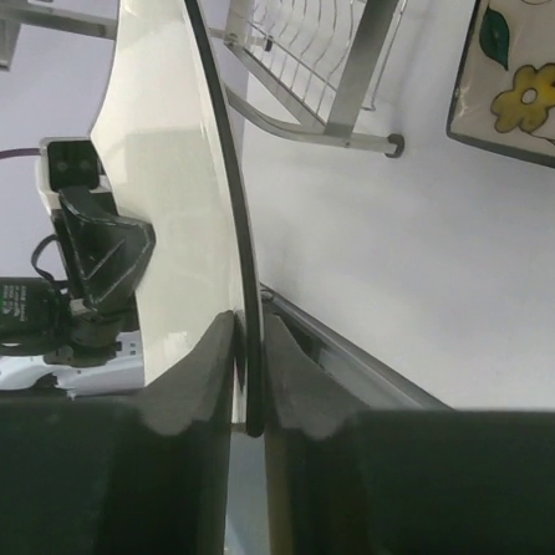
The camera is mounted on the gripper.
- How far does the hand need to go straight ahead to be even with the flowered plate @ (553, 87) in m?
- 0.19 m along the approach axis.
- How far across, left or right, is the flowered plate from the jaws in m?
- For the flowered plate: 0.19 m to the right.
